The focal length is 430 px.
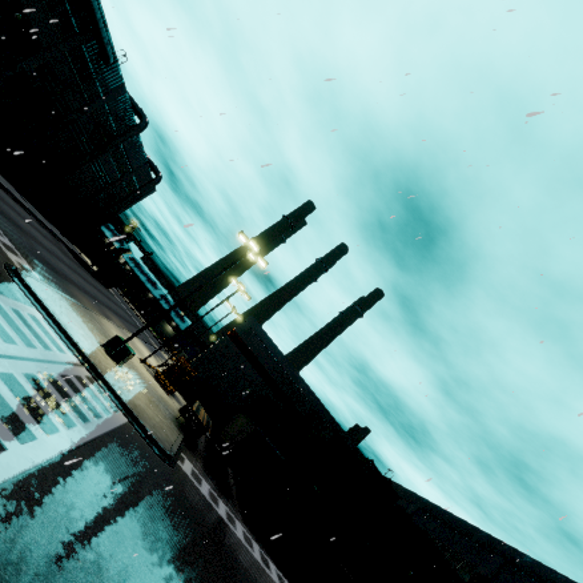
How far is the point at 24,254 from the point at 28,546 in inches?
867

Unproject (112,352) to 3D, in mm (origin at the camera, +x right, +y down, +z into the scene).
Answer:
(-9372, 3298, 22527)

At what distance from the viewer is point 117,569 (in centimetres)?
798

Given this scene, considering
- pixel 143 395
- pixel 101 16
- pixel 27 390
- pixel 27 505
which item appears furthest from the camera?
pixel 101 16

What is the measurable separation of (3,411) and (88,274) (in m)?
50.1

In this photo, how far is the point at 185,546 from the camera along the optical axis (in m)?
12.3

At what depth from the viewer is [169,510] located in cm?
1346

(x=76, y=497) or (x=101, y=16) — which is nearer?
(x=76, y=497)

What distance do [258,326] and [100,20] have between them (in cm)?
2939

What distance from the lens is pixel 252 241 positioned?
24.0 metres

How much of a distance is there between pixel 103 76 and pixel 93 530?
45.0 meters

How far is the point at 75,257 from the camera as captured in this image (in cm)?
5595

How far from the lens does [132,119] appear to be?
51.3 m

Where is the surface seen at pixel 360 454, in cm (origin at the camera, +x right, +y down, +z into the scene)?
(753, 1800, 4502)

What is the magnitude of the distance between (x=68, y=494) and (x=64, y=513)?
28.1 inches

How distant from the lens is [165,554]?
34.5ft

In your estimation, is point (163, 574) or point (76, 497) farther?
point (163, 574)

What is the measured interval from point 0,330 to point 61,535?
716 cm

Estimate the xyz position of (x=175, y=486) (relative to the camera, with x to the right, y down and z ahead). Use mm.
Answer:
(-4535, 7684, 16231)

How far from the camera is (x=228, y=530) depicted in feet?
61.5

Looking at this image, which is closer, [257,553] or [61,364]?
[61,364]

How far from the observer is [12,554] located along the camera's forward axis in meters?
5.86

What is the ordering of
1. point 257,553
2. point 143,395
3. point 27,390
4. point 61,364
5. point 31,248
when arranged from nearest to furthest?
1. point 27,390
2. point 61,364
3. point 257,553
4. point 143,395
5. point 31,248
